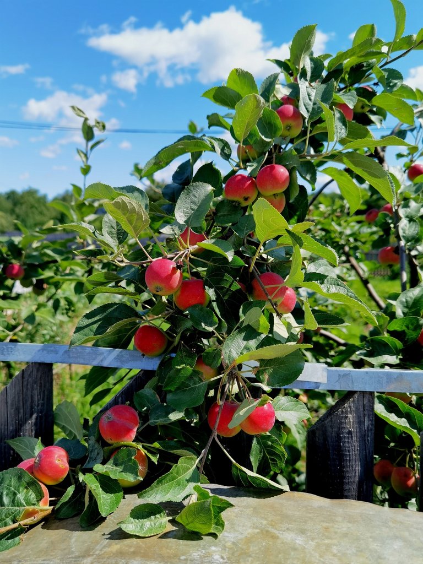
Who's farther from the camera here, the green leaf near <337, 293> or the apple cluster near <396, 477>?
The apple cluster

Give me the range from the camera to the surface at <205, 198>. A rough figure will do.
Around 81 centimetres

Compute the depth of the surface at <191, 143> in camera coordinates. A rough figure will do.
Around 86 centimetres

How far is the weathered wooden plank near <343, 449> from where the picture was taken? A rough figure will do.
Around 82 centimetres

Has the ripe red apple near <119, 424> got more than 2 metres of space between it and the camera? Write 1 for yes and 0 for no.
0

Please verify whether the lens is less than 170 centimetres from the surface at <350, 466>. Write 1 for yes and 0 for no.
1

